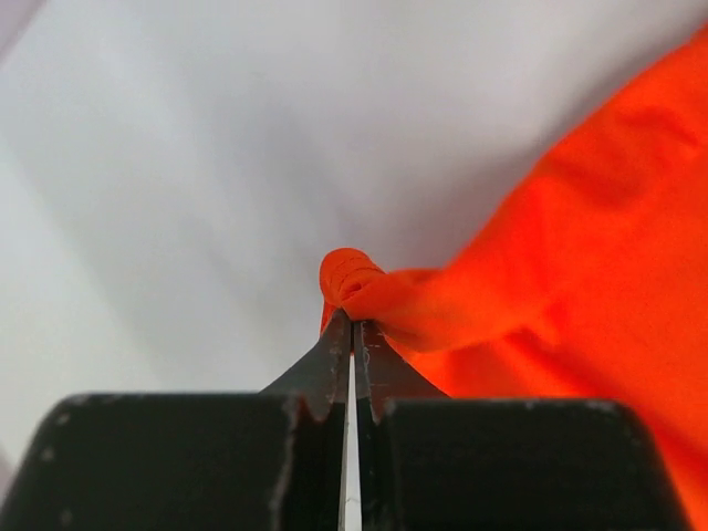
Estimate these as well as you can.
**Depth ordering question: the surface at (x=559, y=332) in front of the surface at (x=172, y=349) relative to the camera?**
Yes.

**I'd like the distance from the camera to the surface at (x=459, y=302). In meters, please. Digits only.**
0.160

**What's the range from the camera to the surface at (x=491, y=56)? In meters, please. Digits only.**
0.159

